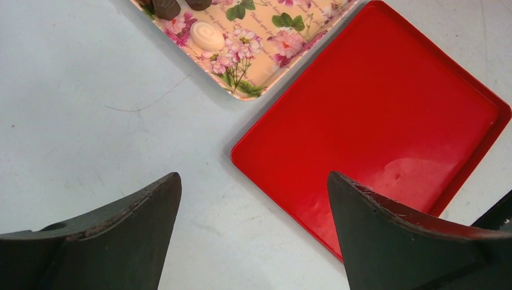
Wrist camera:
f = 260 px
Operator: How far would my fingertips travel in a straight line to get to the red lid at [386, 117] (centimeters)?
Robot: ~20.0 cm
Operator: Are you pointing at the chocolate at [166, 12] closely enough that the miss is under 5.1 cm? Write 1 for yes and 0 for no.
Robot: 0
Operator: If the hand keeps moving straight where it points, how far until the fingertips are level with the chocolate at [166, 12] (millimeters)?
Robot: ~203 mm
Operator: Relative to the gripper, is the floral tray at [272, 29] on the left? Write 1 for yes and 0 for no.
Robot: 0
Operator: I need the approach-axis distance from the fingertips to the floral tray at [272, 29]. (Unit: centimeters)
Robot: ~20.0 cm
